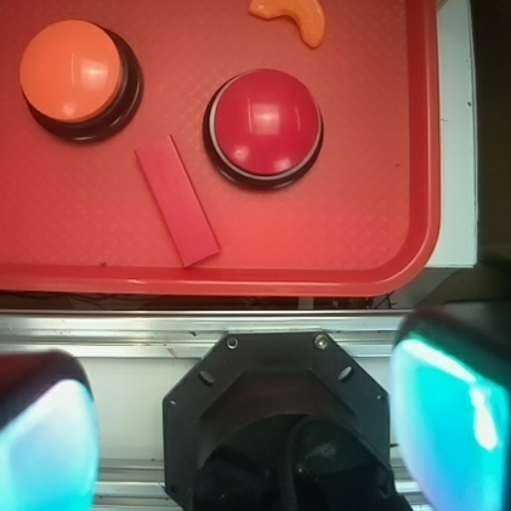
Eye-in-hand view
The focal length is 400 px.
Estimate the camera's range to the orange button at [74, 72].
A) 107.5 centimeters
B) 66.8 centimeters
C) 25.8 centimeters
D) 41.5 centimeters
Answer: C
The red tray is how far from the camera?
A) 86.5 centimeters
B) 42.7 centimeters
C) 30.0 centimeters
D) 60.8 centimeters
Answer: C
Can you estimate how wide the red button at [265, 125] actually is?
A) 15.5 centimeters
B) 7.7 centimeters
Answer: B
Tell me if the red block is wider than 6.2 centimeters.
A) Yes
B) No
Answer: B
